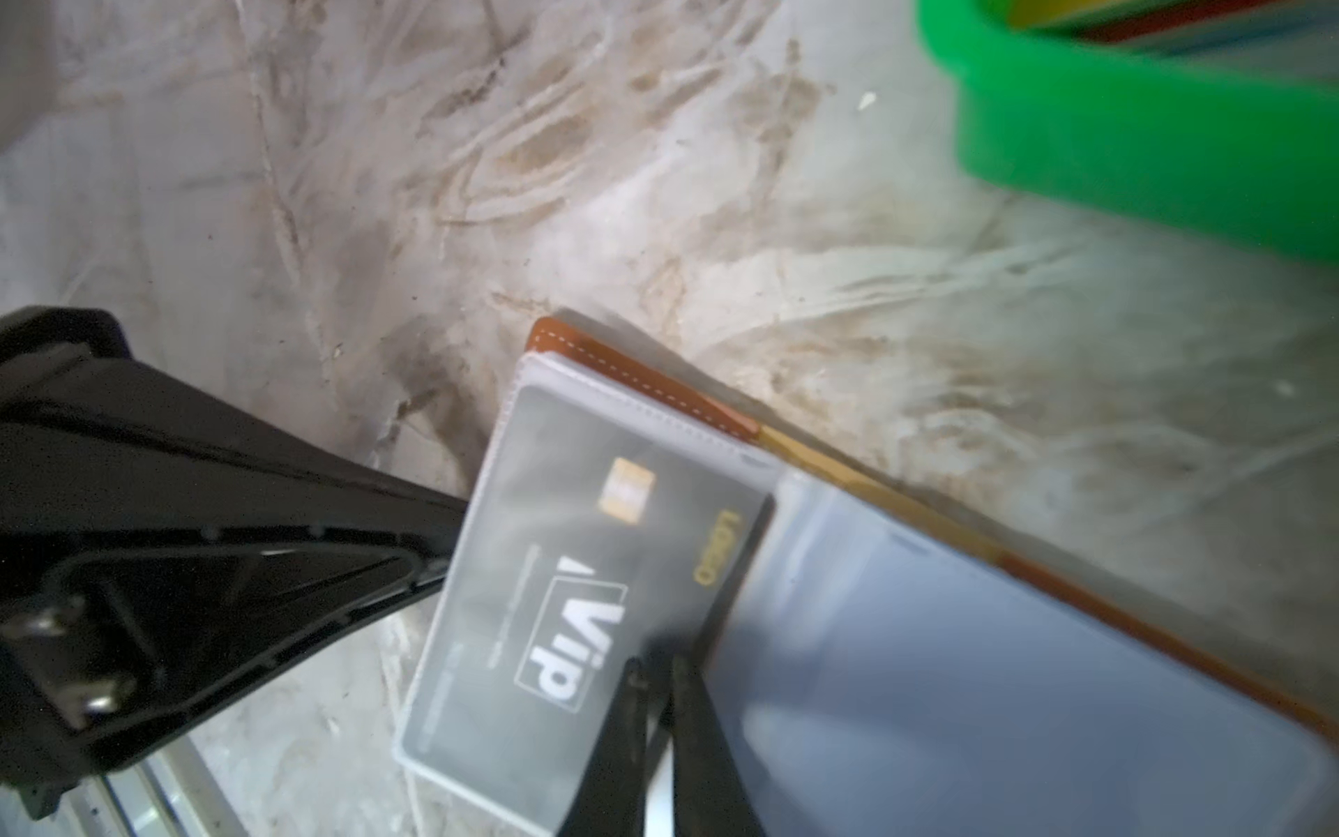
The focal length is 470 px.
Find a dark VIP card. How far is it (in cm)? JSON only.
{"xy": [593, 570], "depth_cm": 9.6}
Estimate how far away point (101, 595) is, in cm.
8.1
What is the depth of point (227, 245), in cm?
16.8
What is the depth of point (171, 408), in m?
0.091
